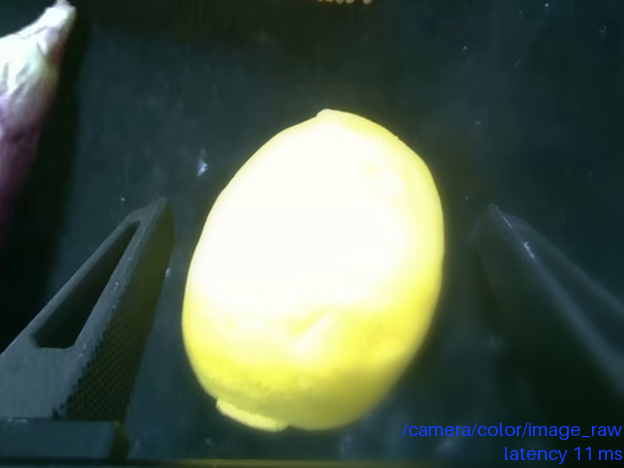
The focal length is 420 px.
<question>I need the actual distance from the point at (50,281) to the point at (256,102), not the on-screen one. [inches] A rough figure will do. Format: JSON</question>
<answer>{"value_in": 4}</answer>
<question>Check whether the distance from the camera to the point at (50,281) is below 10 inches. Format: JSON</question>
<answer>{"value": true}</answer>
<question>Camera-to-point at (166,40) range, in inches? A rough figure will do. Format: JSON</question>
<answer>{"value_in": 6}</answer>
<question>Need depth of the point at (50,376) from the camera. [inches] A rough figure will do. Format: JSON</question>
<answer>{"value_in": 3}</answer>
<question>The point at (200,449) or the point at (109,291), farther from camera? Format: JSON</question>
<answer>{"value": "point at (200,449)"}</answer>
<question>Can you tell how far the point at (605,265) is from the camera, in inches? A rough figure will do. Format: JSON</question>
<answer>{"value_in": 6}</answer>
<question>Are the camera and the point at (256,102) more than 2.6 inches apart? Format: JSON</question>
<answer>{"value": true}</answer>
